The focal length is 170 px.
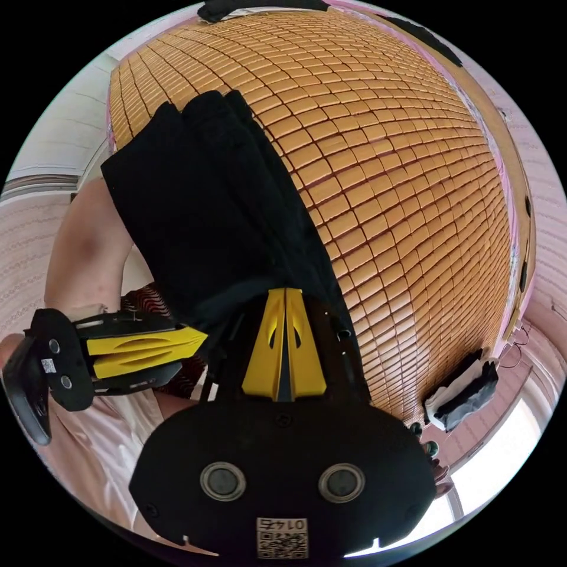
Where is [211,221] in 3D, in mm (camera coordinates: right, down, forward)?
(-79, -73, 160)

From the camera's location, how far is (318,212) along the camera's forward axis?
0.600ft

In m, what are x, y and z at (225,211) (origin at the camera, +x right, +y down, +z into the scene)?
(-0.063, -0.082, 0.158)

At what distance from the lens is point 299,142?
5.91 inches

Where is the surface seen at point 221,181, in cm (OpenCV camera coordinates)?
(-6.7, -11.4, 14.6)

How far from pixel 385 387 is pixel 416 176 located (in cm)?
42.2

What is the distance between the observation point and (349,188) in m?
0.17

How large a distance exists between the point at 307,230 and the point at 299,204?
0.101 ft

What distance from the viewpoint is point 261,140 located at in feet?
0.45

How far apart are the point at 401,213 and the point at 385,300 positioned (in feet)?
0.43

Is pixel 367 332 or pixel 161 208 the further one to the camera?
pixel 367 332

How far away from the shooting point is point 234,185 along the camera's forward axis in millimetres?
150

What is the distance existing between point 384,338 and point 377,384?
13.8 centimetres

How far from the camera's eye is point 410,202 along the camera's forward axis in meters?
0.18

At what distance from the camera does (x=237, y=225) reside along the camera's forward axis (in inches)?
6.47

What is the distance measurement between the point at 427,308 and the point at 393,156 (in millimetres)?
261

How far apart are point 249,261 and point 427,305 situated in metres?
0.31

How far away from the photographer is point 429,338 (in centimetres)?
26.8

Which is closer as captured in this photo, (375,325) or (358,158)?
(358,158)

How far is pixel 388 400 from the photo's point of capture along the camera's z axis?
1.090 feet
